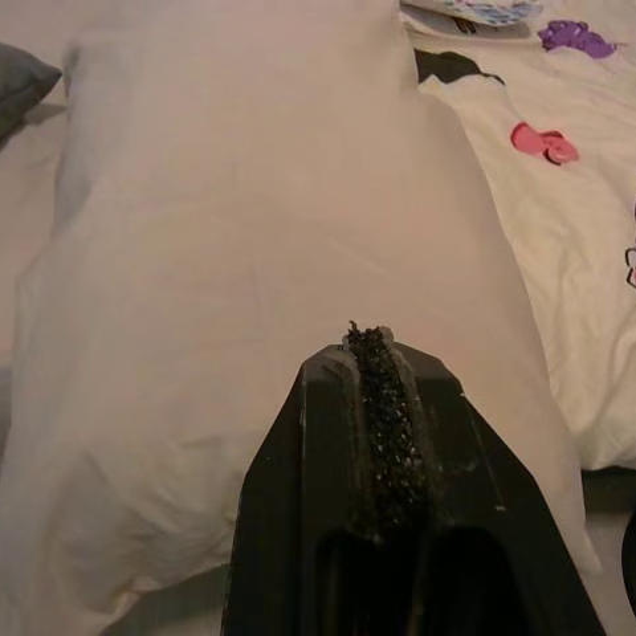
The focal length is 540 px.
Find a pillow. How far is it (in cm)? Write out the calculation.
Pixel: (266, 188)
Opposite edges: (18, 331), (516, 264)
Apparent size = √((516 - 18)² + (331 - 264)²) = 502 px
Real size ≈ 34.6 cm
Depth = focal length × real size / apparent size = 540 × 34.6 / 502 = 37.2 cm
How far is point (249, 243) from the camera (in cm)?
33.6
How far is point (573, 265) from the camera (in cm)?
46.7
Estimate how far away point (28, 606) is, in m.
0.339
